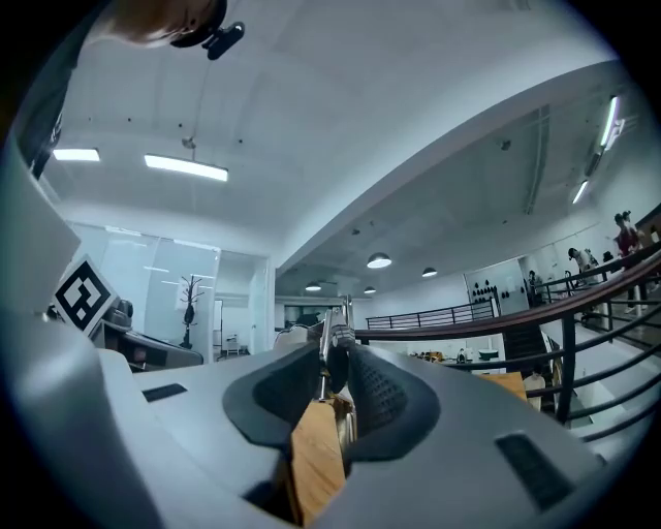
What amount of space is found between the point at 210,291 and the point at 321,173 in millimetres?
2983

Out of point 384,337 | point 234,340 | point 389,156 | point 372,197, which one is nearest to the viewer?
point 384,337

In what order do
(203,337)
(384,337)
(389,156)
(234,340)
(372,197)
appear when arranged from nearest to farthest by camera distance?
(384,337) → (389,156) → (372,197) → (203,337) → (234,340)

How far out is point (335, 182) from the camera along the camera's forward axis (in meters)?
2.027

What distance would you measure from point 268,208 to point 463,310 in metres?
8.530

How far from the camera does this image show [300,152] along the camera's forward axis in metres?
2.611

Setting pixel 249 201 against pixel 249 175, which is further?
pixel 249 201

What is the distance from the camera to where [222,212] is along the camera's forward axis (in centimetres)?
310.0

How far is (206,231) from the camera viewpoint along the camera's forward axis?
2787 mm

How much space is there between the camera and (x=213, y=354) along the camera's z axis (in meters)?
2.238

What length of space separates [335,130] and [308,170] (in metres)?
0.990

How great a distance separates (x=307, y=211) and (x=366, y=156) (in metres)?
1.398

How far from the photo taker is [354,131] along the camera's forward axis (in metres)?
1.830

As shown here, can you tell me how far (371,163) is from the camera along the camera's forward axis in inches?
58.48

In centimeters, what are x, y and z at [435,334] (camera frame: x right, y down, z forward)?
(59.2, 39.6, 80.4)

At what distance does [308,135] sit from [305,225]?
168.4 centimetres

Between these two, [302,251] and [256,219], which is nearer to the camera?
[302,251]

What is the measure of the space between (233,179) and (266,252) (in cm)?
186.0

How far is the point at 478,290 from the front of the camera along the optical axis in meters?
6.060

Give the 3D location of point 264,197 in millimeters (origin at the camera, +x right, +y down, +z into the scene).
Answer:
(-1749, -1728, 3520)

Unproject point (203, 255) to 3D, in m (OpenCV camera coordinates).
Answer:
(-2.630, -0.237, 2.606)

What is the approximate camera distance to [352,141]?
183.9 cm

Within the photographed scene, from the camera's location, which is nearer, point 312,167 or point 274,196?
point 312,167
